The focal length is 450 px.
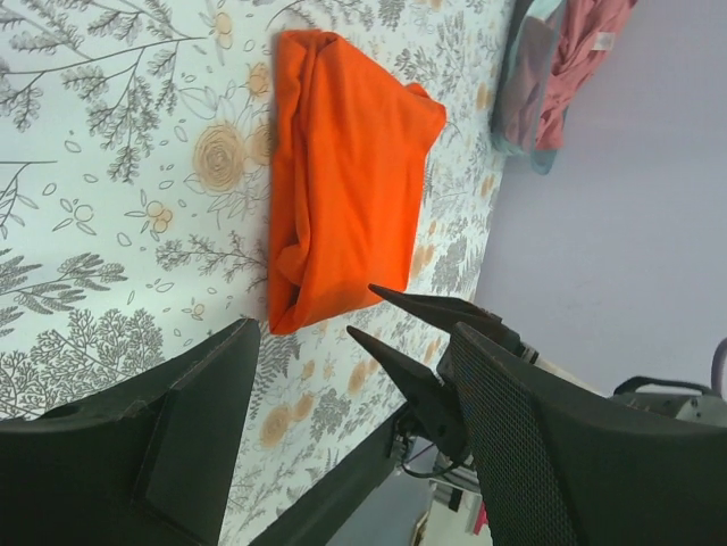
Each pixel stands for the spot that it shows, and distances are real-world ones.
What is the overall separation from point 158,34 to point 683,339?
92.6 centimetres

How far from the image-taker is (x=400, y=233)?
1.480ft

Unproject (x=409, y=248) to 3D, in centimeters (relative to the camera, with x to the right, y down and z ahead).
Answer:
(5.8, -3.0, 47.4)

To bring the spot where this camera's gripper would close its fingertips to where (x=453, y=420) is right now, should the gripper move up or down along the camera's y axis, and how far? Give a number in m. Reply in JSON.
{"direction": "down", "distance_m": 0.069}

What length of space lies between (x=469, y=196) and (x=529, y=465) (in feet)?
2.213

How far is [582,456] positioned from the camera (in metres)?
0.062

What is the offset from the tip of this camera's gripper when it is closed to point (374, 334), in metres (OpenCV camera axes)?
(0.025, 0.050, 0.377)

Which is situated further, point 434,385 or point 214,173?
point 434,385

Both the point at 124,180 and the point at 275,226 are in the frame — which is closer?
the point at 124,180

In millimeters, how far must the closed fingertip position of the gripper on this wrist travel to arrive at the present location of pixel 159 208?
144

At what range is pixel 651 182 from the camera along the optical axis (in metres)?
0.784

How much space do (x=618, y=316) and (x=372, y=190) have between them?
697 mm

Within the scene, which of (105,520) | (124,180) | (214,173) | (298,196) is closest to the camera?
(105,520)

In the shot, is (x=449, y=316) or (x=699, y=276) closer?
(x=449, y=316)

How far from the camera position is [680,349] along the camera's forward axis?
2.607 ft

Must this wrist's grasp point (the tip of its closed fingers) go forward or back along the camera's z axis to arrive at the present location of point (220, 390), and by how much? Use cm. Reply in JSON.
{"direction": "back", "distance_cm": 3.8}

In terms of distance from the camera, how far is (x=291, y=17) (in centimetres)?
28.0

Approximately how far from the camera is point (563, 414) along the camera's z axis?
73 mm

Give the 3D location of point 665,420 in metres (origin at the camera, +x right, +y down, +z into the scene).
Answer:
(0.051, 0.023, 0.072)

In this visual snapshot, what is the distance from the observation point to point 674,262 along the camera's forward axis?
78.3 centimetres

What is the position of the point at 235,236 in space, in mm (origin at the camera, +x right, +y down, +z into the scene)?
(-77, -27, 288)

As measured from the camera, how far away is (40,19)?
6.65 inches

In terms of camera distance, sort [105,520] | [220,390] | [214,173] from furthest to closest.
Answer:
[214,173]
[220,390]
[105,520]

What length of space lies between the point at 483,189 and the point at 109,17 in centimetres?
67.4

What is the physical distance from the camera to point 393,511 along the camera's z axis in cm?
81.9

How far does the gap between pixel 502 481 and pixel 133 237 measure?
0.205m

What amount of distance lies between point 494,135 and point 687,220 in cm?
37.4
